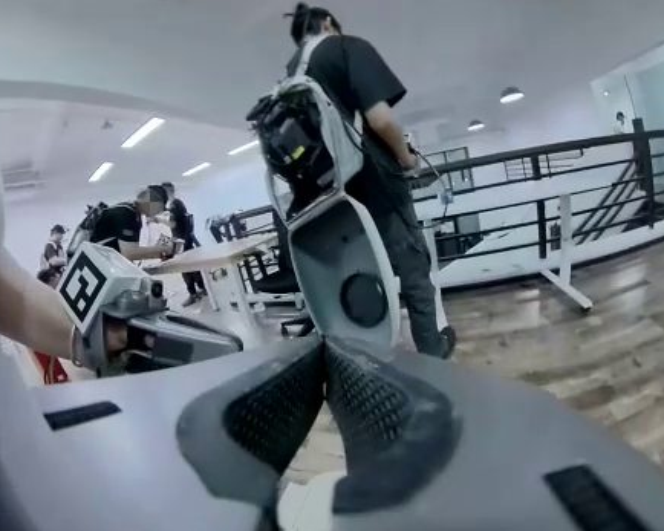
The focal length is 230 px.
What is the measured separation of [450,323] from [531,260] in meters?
0.990

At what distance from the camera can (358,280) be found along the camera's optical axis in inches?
28.44

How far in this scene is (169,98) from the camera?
147.4 cm

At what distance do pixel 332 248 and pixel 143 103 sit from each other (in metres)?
2.144

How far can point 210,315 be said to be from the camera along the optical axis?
2.454 meters

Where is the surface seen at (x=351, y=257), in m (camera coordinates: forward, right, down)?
(0.718, 0.059, -0.023)

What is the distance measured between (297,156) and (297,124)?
10.0 centimetres

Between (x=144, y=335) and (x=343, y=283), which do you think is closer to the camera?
(x=144, y=335)

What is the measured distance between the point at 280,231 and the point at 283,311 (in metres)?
0.807

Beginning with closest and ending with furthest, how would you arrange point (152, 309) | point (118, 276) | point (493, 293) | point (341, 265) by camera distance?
point (118, 276) → point (152, 309) → point (341, 265) → point (493, 293)

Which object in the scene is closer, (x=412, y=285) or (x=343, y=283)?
(x=343, y=283)

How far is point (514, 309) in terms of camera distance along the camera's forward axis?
1.328 m

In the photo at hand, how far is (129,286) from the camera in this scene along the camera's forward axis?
17.9cm

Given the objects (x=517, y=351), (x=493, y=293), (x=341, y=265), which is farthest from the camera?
(x=493, y=293)

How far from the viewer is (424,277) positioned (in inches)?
35.48

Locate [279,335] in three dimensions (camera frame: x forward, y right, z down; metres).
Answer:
(1.817, -0.412, 0.564)

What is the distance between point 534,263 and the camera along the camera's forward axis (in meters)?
1.564

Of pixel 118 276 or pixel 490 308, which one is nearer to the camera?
pixel 118 276

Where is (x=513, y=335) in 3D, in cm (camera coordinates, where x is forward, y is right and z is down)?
(114.0, 102.4, 43.9)

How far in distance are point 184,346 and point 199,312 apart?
9.348ft

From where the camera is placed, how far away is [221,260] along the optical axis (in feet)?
4.407

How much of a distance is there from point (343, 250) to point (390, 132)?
0.401m

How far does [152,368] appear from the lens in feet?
0.591
